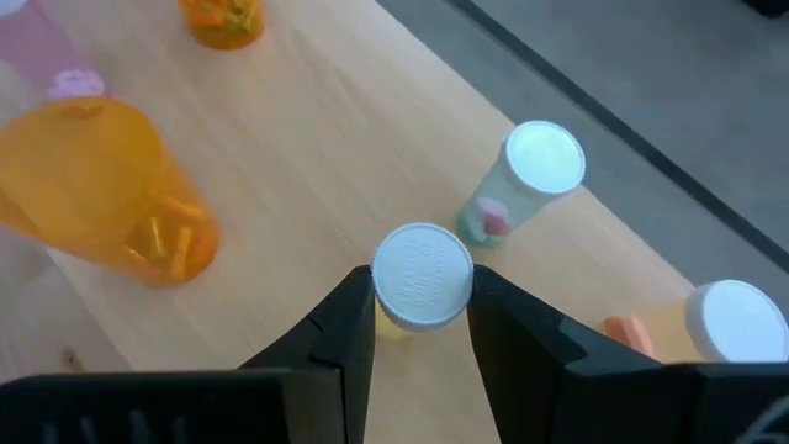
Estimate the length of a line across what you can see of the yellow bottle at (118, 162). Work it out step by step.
True size ~ 4.2 cm
Opposite edges: (82, 256), (138, 111)
Apparent size = sqrt((138 - 82)**2 + (256 - 111)**2) = 155 px
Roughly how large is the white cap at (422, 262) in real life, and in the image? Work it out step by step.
True size ~ 2.7 cm
Opposite edges: (422, 223), (422, 331)
Apparent size = 331 - 223 = 108 px
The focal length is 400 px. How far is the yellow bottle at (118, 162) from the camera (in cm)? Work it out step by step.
Depth = focal length * true size / apparent size = 400 * 4.2 / 155 = 10.8 cm
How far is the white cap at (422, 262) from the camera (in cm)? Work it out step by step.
Depth = focal length * true size / apparent size = 400 * 2.7 / 108 = 10.0 cm
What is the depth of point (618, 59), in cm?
159.8
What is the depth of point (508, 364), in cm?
8.0
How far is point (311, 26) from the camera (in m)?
0.21
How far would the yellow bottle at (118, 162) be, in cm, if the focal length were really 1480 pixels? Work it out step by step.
Depth = focal length * true size / apparent size = 1480 * 4.2 / 155 = 40.1 cm
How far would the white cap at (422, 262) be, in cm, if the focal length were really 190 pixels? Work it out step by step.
Depth = focal length * true size / apparent size = 190 * 2.7 / 108 = 4.8 cm
